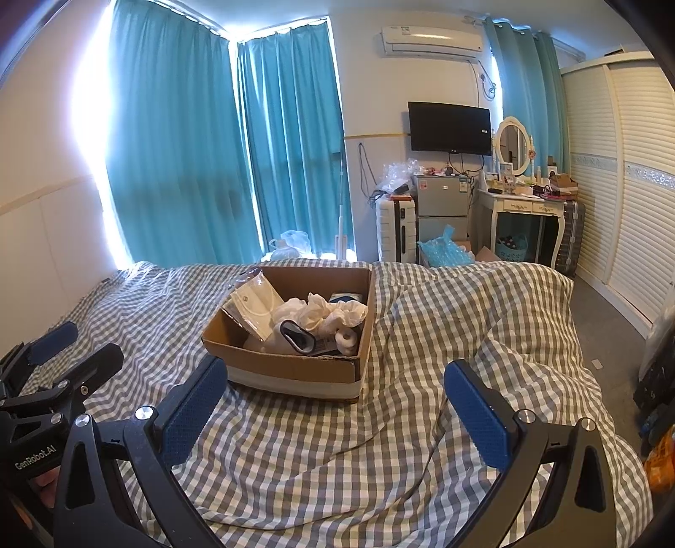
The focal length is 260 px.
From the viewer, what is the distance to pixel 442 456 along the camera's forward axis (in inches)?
8.69

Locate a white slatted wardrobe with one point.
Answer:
(624, 169)

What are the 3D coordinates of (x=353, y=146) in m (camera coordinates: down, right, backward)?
(-1.145, 0.139, -1.975)

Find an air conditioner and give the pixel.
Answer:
[430,39]

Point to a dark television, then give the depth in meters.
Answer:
(449,126), 1.686 meters

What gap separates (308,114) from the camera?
76.27 inches

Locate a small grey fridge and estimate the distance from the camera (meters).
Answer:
(440,206), 1.732 meters

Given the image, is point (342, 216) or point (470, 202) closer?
point (470, 202)

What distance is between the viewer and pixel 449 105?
1.596 m

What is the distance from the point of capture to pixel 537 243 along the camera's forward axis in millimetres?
1882

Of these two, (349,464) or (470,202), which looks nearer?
(349,464)

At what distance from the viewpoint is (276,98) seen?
1.873m

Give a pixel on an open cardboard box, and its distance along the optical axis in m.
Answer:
(291, 371), 0.304 m

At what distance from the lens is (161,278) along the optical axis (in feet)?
2.408

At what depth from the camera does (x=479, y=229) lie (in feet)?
6.165

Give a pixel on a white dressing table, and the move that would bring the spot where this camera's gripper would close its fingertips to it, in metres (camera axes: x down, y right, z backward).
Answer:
[527, 210], offset (-0.587, 1.456, -1.416)

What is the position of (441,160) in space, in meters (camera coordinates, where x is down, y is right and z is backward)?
(-1.014, 0.866, -1.873)

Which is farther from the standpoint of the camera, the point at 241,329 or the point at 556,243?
the point at 556,243

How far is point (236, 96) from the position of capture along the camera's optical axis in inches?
71.22

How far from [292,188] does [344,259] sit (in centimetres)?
80.4

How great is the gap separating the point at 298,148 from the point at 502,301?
2.193m

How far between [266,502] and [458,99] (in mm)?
2500

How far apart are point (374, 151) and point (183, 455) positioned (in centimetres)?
224.6
